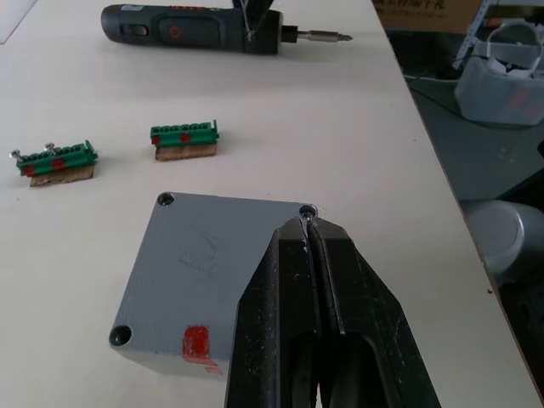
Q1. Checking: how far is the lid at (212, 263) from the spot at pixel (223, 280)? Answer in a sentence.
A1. The spot at pixel (223, 280) lies at a distance from the lid at (212, 263) of about 0.9 centimeters.

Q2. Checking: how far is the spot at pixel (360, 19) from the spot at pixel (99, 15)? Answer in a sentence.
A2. The spot at pixel (99, 15) lies at a distance from the spot at pixel (360, 19) of about 28.9 centimeters.

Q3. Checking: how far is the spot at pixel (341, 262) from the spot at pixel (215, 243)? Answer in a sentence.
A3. The spot at pixel (215, 243) lies at a distance from the spot at pixel (341, 262) of about 8.4 centimeters.

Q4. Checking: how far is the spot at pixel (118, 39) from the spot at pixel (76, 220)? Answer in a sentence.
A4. The spot at pixel (76, 220) lies at a distance from the spot at pixel (118, 39) of about 20.2 centimeters.

